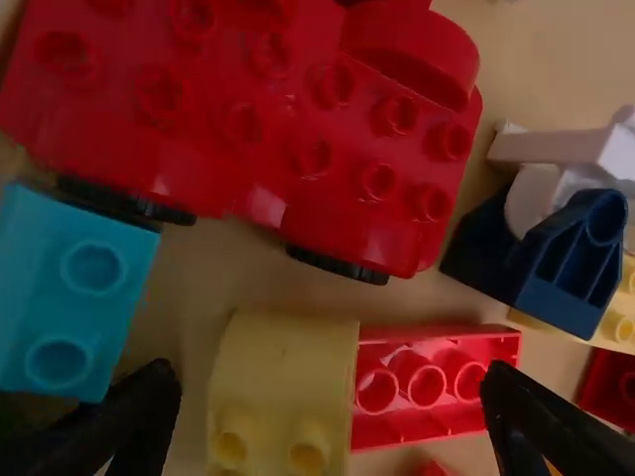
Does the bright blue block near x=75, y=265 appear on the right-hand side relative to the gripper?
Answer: no
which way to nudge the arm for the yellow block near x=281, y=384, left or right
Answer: Easy: left.
